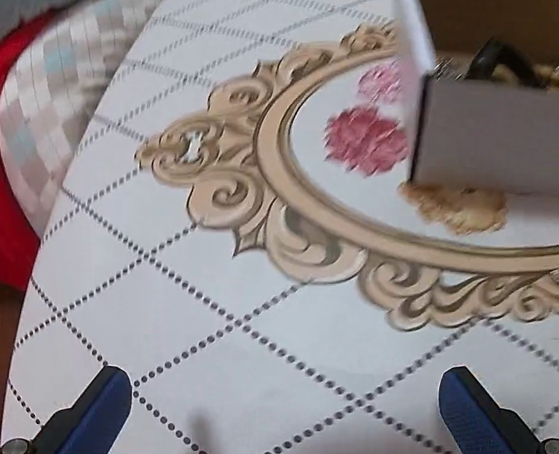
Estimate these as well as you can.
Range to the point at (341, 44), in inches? 9.1
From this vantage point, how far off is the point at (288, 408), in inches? 5.4
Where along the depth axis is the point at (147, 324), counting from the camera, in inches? 6.6
